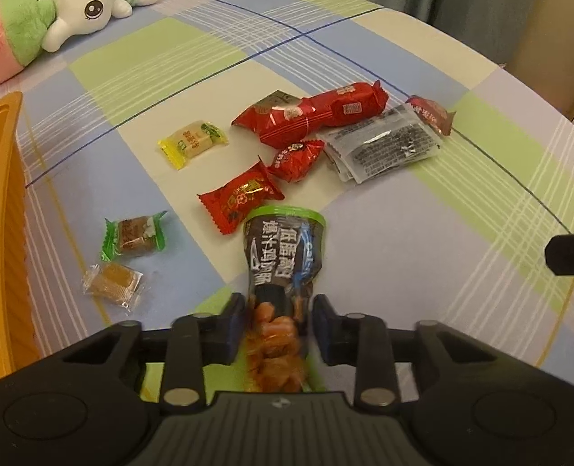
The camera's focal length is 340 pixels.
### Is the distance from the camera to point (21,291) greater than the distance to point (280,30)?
no

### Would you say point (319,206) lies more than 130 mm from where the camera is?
yes

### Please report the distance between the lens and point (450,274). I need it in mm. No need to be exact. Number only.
185

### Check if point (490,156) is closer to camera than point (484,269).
no

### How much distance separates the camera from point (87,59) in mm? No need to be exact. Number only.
310

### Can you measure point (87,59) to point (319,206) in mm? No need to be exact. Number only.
337

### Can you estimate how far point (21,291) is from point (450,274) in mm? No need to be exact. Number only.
262

